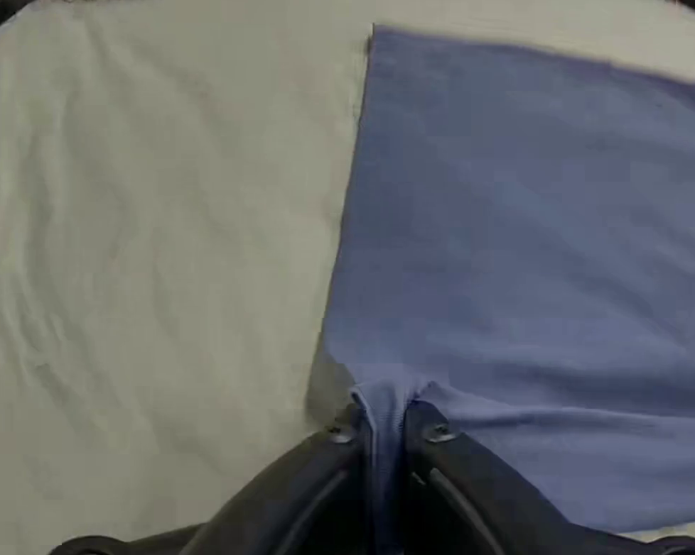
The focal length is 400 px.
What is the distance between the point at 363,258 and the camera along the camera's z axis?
223mm

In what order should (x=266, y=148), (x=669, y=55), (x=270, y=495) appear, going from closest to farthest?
(x=270, y=495)
(x=266, y=148)
(x=669, y=55)

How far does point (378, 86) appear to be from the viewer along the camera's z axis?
1.019ft

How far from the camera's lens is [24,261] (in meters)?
0.223

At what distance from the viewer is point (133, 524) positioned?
0.153 metres

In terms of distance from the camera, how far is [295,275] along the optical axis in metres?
0.219

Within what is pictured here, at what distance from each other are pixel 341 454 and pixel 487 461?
32 millimetres

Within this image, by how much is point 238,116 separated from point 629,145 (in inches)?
12.93

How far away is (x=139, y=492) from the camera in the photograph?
0.161 metres

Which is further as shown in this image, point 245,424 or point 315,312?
point 315,312

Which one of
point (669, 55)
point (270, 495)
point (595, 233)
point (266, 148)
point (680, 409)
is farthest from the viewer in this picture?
point (669, 55)

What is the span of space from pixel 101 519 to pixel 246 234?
0.577 ft

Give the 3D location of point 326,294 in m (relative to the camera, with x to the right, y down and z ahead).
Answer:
(-0.011, 0.009, 0.214)

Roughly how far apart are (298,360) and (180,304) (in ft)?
0.239

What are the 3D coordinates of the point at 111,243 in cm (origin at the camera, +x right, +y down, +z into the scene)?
(-15.0, -1.8, 23.0)

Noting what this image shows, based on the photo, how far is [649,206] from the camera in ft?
0.790

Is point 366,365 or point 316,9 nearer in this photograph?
point 366,365

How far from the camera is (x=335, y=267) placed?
22.1 centimetres

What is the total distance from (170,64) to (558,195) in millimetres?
371

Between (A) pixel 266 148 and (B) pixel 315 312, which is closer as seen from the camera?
(B) pixel 315 312

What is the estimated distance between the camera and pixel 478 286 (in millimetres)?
210

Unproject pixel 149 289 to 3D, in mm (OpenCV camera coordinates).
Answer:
(-113, 9, 215)

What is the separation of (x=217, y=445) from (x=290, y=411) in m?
0.038
